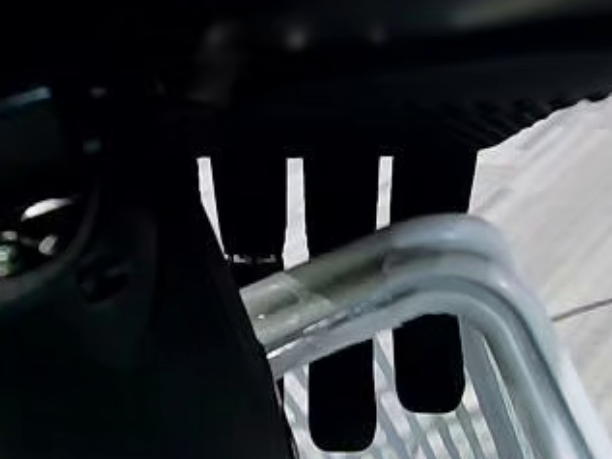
For the log: distance between the surface at (309, 276) and the surface at (421, 288)? Tell me briefly.
approx 2.0 centimeters

Determine whether the surface at (421, 288) or the surface at (124, 299) is closer to the camera. Tell me briefly.
The surface at (124, 299), it seems.

what's the real distance the surface at (203, 338) to the surface at (489, 330)
Tell me briefly.
I get 6.6 centimeters.

For this image, determine the depth of the surface at (309, 276). Tell me briefly.
10.1 centimeters.

camera to the surface at (203, 338) distance pls
Tell me briefly.
I'd say 6.5 centimeters.

Compute the norm of the vector from the surface at (226, 60) to the surface at (417, 276). Tell me briefly.
Approximately 5.6 centimeters.

What's the depth of the surface at (226, 60) in this frame? Tell me briefly.
I'd say 5.8 centimeters.

